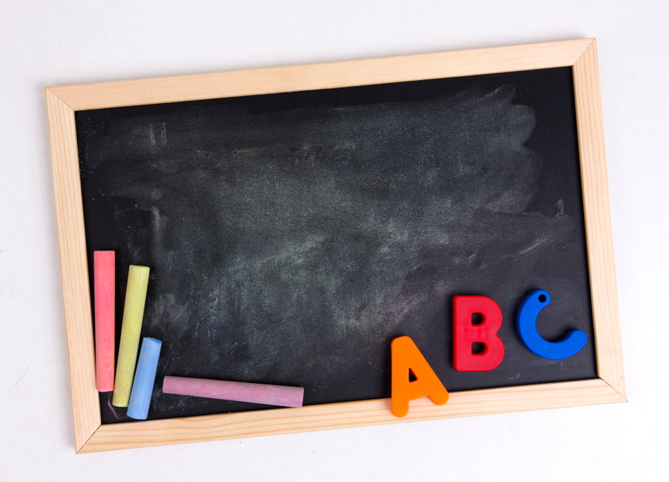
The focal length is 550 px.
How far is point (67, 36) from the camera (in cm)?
31.1
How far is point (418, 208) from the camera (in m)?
0.31
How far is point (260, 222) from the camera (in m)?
0.31
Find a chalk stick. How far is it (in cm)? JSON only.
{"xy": [130, 333], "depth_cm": 29.9}
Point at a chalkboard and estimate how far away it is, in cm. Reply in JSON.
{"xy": [344, 229], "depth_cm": 30.8}
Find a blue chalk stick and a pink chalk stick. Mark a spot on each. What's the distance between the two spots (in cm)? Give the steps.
Blue chalk stick: at (144, 379), depth ≈ 29.9 cm
Pink chalk stick: at (104, 318), depth ≈ 30.1 cm
Offset across the image ≈ 4.0 cm
Depth offset = 30.1 − 29.9 = 0.2 cm
Total distance = √(offset across the image² + depth offset²) = √(4.0² + 0.2²) = 4.0 cm
